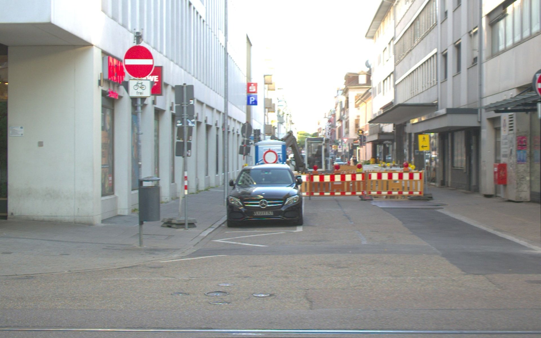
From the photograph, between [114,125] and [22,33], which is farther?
[114,125]

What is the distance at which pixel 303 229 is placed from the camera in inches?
836

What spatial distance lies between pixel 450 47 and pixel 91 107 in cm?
3091

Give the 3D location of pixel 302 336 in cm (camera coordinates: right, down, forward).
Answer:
(29, 147, 839)

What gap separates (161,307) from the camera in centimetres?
1017

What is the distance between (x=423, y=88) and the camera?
60.9 meters

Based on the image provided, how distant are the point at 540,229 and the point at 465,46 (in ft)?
79.8

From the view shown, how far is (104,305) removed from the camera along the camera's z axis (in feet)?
33.3

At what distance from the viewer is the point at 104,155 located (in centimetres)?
2098

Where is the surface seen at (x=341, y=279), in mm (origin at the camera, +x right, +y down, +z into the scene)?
(932, 1460, 12444)

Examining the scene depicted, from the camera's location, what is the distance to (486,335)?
27.6ft

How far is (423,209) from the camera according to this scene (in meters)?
29.8

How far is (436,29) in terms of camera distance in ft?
175

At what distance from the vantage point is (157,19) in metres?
28.4

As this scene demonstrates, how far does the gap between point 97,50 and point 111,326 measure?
498 inches

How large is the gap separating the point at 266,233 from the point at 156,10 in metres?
10.3

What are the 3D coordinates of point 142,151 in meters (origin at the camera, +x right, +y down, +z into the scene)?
(-3.67, -0.42, 28.23)

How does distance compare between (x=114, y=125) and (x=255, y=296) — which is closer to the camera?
(x=255, y=296)

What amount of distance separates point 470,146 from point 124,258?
29.4 metres

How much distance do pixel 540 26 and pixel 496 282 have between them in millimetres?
18976

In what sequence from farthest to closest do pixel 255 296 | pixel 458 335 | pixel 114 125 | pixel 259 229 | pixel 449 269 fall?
1. pixel 114 125
2. pixel 259 229
3. pixel 449 269
4. pixel 255 296
5. pixel 458 335

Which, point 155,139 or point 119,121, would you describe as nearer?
point 119,121

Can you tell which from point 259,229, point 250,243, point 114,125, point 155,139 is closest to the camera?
point 250,243
